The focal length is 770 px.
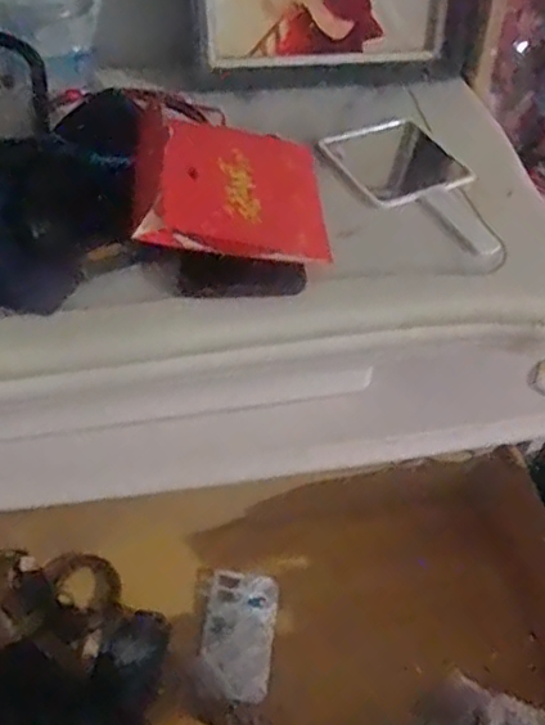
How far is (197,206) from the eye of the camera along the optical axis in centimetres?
47.5

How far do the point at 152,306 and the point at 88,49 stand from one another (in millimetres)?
243

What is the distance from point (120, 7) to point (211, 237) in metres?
0.234

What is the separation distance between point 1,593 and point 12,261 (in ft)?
0.949

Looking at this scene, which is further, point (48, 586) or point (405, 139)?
point (405, 139)

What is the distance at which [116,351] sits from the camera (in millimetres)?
451

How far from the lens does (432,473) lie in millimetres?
649

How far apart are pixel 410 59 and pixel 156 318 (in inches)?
13.49

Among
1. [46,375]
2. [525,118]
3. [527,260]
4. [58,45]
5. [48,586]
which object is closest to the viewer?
[46,375]

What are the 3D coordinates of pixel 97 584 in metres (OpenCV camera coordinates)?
(-0.139, 0.174, 0.629)

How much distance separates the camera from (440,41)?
0.623 metres

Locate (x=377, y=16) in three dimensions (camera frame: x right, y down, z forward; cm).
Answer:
(8.7, -28.6, 61.3)

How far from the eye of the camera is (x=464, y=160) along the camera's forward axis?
0.564 metres

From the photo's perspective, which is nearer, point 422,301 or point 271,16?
point 422,301

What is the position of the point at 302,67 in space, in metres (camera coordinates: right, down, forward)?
(0.025, -0.248, 0.630)

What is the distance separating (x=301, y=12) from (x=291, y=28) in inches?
0.61

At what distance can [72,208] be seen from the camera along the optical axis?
0.476 meters

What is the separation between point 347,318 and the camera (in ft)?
1.555

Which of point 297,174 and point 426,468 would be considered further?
point 426,468

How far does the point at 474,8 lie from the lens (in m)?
0.606

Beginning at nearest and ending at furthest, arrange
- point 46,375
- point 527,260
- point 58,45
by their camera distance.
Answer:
point 46,375 < point 527,260 < point 58,45

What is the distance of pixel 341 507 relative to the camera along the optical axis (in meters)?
0.656

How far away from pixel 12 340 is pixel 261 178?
19.3 cm
